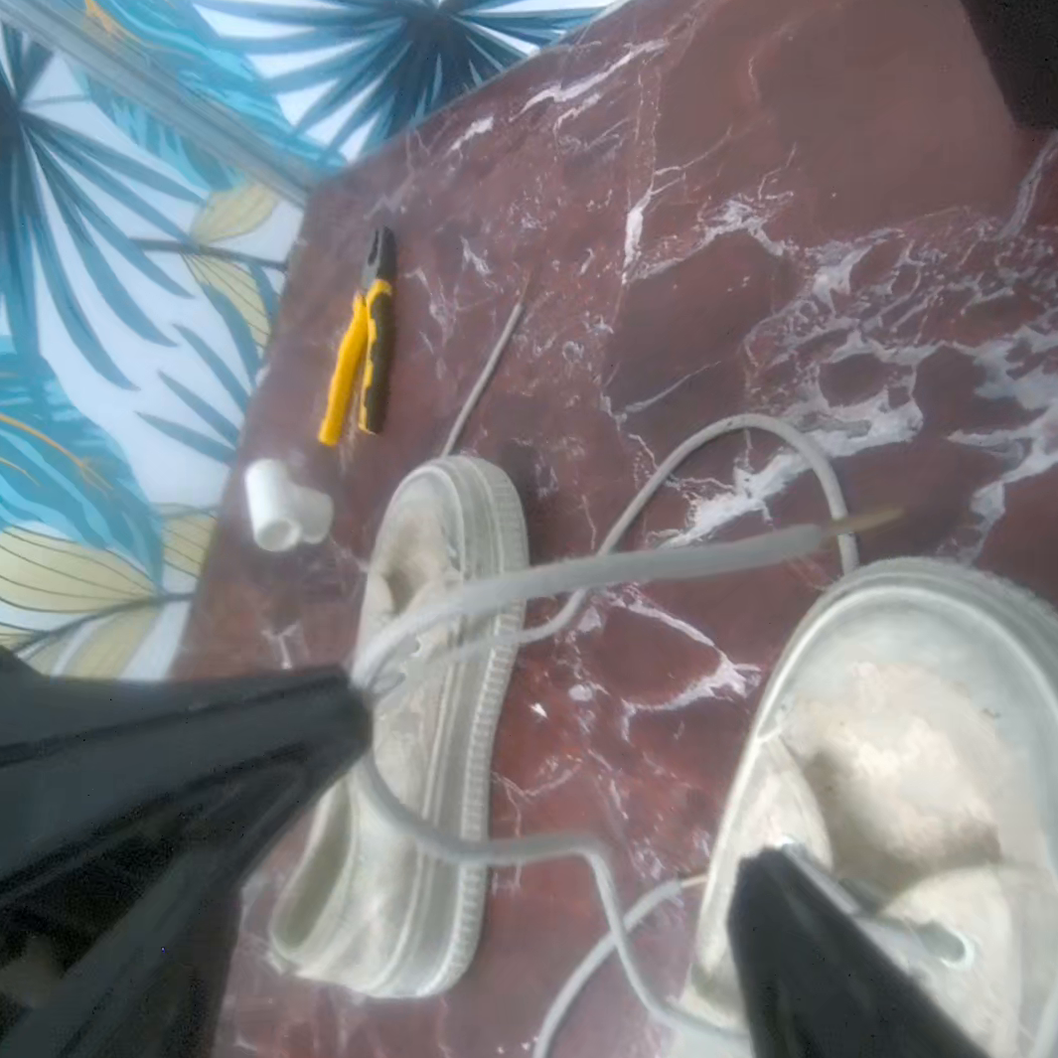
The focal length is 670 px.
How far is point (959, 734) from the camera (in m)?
0.176
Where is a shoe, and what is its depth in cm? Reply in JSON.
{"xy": [942, 764], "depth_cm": 18.3}
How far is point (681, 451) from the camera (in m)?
0.308
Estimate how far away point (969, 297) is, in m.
0.243
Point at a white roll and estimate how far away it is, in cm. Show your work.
Pixel: (292, 512)
Edges: (279, 460), (298, 544)
Apparent size = √((298 - 279)² + (544 - 460)²) = 86 px
Actual size ≈ 6.4 cm
Distance from the camera = focal length · actual size / apparent size = 670 · 6.4 / 86 = 49.9 cm
